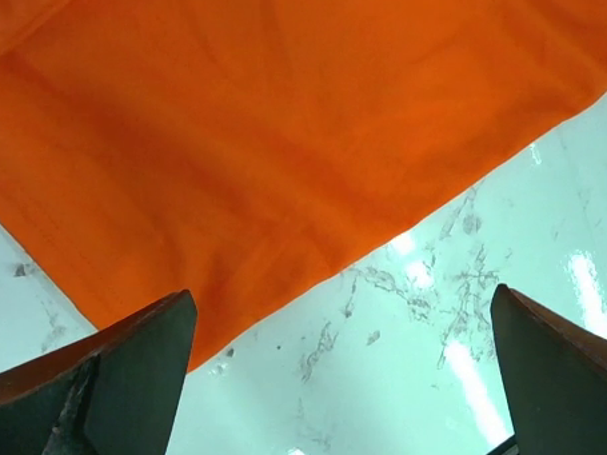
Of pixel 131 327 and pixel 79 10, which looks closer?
pixel 131 327

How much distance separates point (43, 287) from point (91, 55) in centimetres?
11.4

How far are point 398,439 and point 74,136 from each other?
26.7 centimetres

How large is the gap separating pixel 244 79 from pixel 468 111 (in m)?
0.13

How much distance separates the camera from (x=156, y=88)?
25.4 cm

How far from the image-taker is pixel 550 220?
13.13 inches

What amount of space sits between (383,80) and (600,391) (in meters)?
0.23

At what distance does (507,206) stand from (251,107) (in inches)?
6.74

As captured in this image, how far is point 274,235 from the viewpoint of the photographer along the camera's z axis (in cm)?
28.0

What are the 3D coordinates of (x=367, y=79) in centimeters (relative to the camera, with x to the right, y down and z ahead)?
(3.4, -7.9, 27.9)

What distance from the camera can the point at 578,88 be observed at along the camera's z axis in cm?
30.2

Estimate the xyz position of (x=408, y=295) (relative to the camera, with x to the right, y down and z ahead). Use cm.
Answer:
(6.5, 4.2, 32.0)

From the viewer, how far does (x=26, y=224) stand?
0.25 m

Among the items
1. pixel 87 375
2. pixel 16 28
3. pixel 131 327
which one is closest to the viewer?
pixel 87 375

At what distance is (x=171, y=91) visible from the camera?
0.26 meters

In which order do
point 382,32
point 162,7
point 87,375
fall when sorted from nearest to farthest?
point 87,375 → point 162,7 → point 382,32

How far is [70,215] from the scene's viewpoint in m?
0.26

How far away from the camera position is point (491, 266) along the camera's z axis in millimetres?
330

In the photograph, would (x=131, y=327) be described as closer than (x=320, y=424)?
Yes

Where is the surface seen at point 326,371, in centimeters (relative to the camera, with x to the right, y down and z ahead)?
(1.4, 8.8, 31.8)

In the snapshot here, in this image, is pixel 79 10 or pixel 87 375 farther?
pixel 79 10

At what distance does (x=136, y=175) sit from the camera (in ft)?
0.85

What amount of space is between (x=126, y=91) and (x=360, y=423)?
23.9 cm
